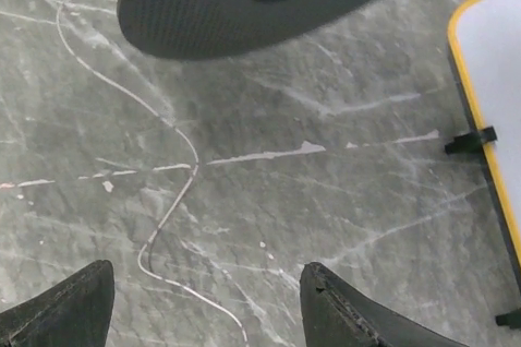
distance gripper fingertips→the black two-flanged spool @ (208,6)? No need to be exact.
roughly 6 in
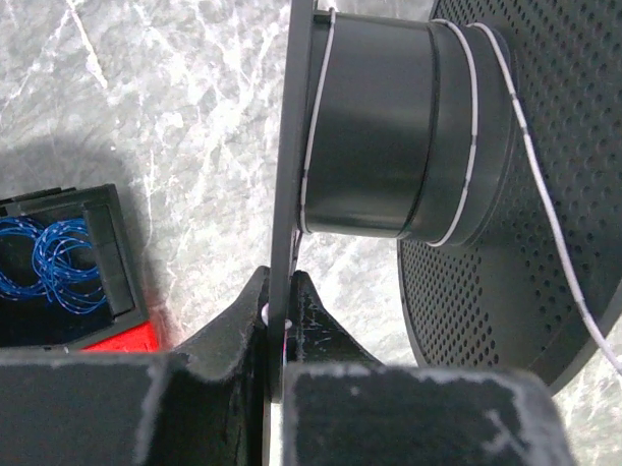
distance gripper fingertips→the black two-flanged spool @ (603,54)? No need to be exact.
roughly 4 in
